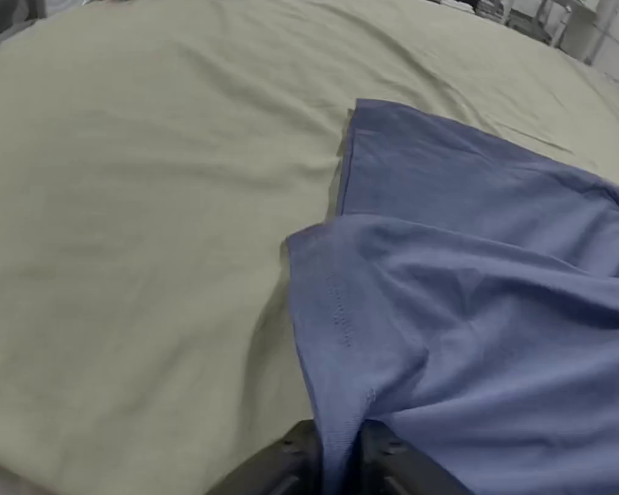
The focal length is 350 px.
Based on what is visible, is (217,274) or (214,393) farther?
(217,274)

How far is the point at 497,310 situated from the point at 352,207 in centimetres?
10.0

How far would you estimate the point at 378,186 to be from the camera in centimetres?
21.3

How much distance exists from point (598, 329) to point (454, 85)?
12.64 inches

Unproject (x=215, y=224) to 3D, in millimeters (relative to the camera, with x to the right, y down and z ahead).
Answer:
(-52, -13, 189)

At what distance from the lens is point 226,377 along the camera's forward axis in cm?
13.7

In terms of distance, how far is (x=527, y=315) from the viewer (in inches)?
5.98

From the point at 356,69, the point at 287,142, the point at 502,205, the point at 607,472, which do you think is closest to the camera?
the point at 607,472

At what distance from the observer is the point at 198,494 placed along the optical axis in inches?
4.13

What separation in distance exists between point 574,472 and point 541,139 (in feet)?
1.10

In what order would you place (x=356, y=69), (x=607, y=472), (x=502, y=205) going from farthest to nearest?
(x=356, y=69) > (x=502, y=205) > (x=607, y=472)

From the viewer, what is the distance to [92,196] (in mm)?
197

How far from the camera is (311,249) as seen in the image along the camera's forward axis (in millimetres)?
166

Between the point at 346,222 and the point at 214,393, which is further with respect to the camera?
the point at 346,222

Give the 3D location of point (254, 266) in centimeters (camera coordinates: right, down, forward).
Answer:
(-2.8, 1.0, 17.4)

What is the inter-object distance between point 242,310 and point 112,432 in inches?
3.17

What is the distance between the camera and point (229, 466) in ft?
0.37

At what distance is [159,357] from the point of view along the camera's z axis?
13.9 cm

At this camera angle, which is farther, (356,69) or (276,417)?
(356,69)

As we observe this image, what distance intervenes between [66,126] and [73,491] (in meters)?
0.28

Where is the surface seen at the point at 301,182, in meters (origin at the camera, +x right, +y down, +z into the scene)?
(-0.005, -0.041, 0.218)

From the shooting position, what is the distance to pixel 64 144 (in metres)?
0.23
